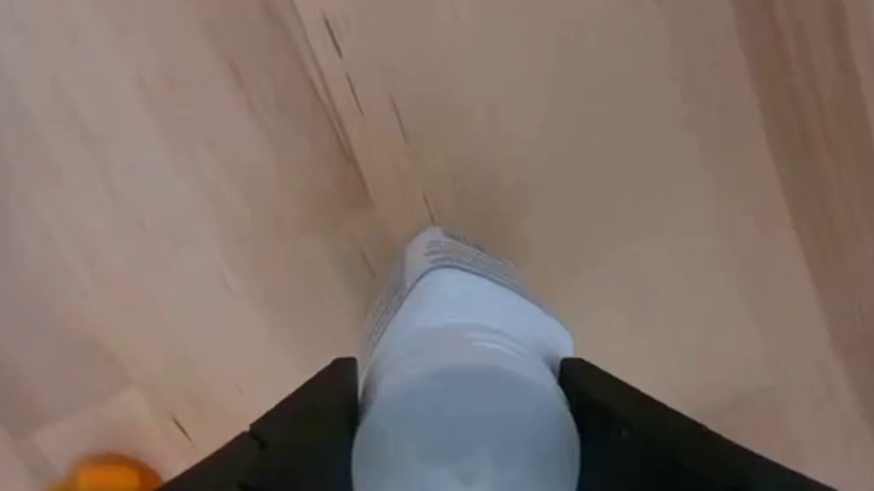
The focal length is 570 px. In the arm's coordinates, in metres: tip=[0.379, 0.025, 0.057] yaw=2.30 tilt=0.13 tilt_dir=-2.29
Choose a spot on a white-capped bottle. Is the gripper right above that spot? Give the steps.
White-capped bottle: at (465, 428)
Where the gripper would land: (466, 378)
Error right in the picture ≈ -0.001 m
Error up in the picture ≈ -0.001 m
Picture right, in the arm's axes = (cos(yaw), sin(yaw)) = (cos(2.30), sin(2.30)) = (-0.666, 0.746)
Picture up, in the arm's axes = (-sin(yaw), cos(yaw)) = (-0.746, -0.666)
Move = error right × picture right + error up × picture up = -0.001 × (-0.666, 0.746) + (-0.001) × (-0.746, -0.666) = (0.001, 0.000) m
Target = tip + move = (0.379, 0.025) + (0.001, 0.000) = (0.380, 0.025) m
Length of the move = √(0.001² + 0.000²) = 0.001 m
Lined up (within 0.02 m)? 0.001 < 0.02, so yes
